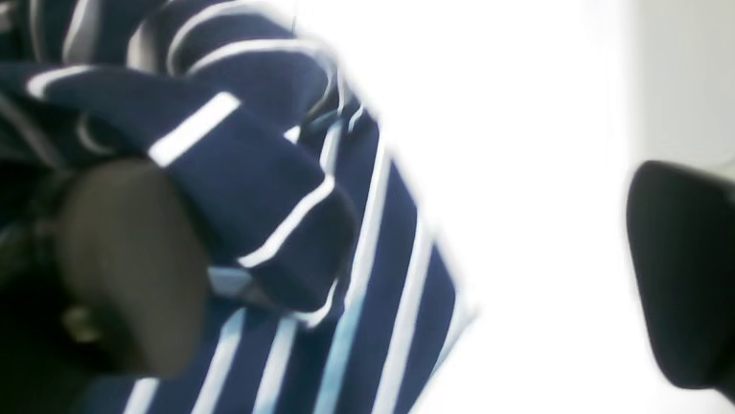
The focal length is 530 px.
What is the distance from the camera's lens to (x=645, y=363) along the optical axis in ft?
1.446

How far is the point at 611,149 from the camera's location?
45.1 centimetres

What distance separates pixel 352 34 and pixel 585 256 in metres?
0.255

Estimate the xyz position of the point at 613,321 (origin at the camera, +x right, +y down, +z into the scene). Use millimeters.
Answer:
(211, 98, 427)

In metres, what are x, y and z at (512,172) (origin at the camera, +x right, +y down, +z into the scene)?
(0.111, -0.026, 0.394)

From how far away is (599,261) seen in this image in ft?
1.404

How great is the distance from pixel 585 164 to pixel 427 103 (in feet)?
0.538

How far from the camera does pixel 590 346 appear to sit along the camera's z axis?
0.411 metres

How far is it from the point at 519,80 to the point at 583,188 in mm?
107

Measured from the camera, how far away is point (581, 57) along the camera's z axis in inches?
17.38

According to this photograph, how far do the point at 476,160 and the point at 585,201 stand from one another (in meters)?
0.118

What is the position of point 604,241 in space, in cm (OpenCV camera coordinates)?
(20.3, 3.0, 43.3)

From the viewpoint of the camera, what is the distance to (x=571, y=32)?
436mm

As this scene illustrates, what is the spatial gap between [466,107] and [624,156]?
0.176m

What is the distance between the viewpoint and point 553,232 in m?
0.407

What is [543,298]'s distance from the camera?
393mm

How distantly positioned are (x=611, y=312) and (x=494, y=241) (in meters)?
0.140

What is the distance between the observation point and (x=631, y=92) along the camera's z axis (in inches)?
17.42
